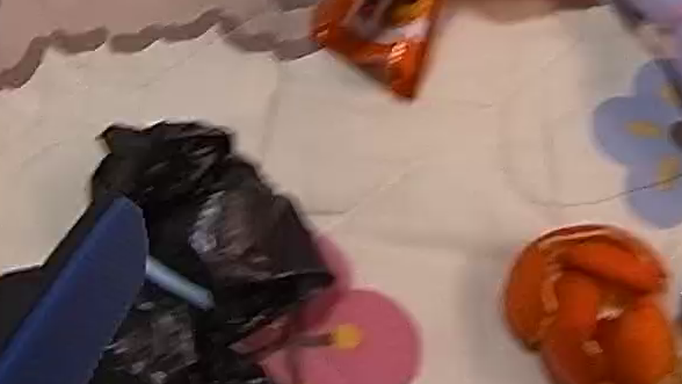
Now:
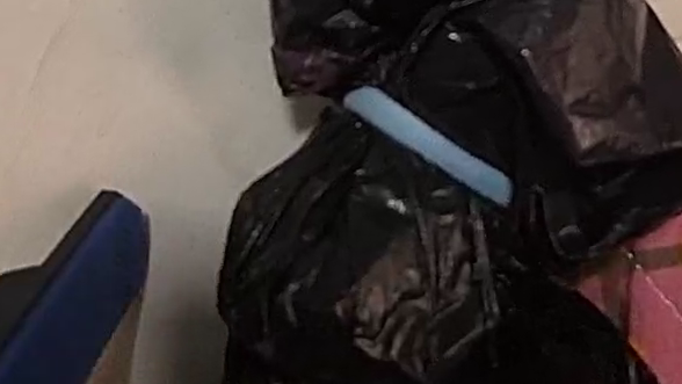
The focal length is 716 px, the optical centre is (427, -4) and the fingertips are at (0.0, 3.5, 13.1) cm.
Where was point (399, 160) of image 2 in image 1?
[149, 285]
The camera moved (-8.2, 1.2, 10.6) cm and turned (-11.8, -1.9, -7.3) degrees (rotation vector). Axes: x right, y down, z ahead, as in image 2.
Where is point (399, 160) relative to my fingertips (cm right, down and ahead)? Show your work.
In image 1: (149, 285)
Lens distortion: too large to triangulate
Depth ≈ 9.9 cm
Right of the camera = (x - centre x) × depth / focal length = (399 - 427) × 9.9 / 716 = -0.4 cm
Down from the camera = (y - centre y) × depth / focal length = (160 - (-4)) × 9.9 / 716 = 2.3 cm
Offset = (right, down, depth) - fingertips = (-0.4, 2.3, 9.9) - (0.0, 3.5, 13.1) = (-0.4, -1.2, -3.2) cm
Is that point where the fingertips would close? no
